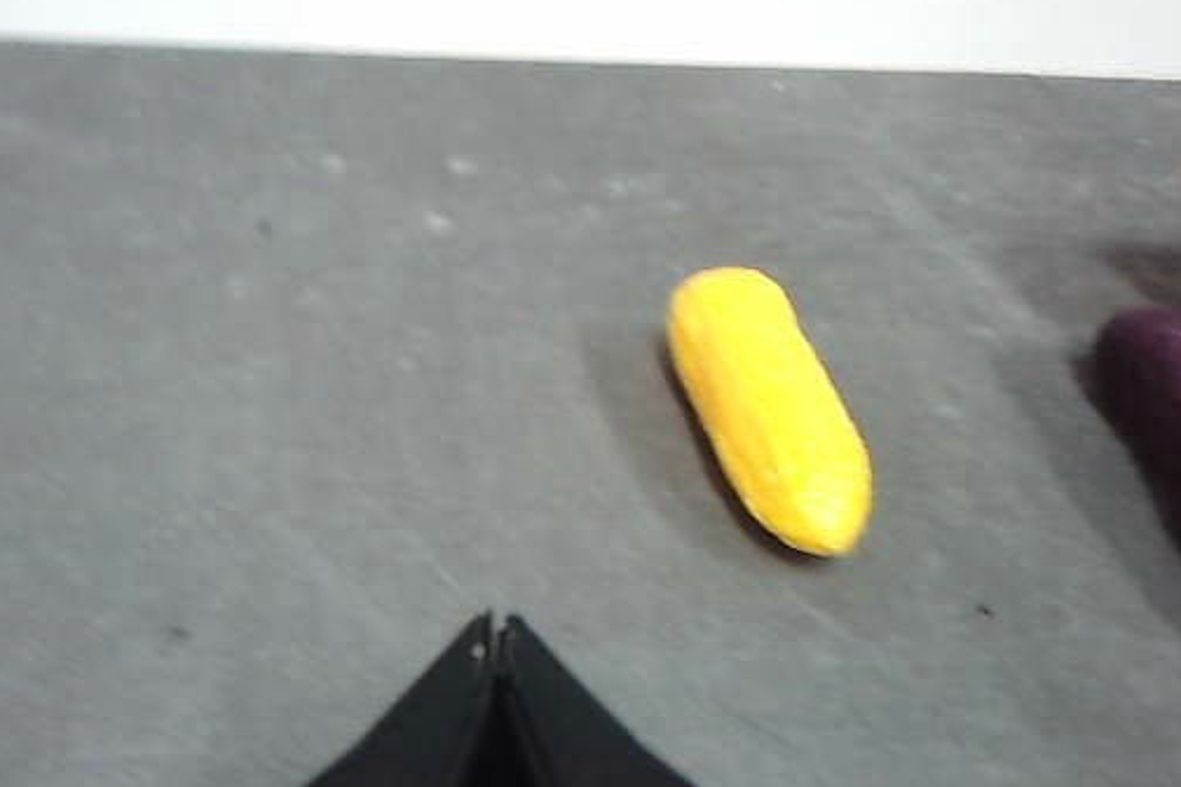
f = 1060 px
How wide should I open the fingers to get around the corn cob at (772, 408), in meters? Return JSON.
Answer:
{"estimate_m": 0.043}
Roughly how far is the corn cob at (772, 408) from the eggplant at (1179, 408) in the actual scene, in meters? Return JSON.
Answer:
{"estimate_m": 0.141}
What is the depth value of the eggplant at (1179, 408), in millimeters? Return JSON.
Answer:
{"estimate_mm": 344}
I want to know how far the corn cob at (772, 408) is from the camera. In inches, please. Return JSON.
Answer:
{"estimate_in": 12.4}
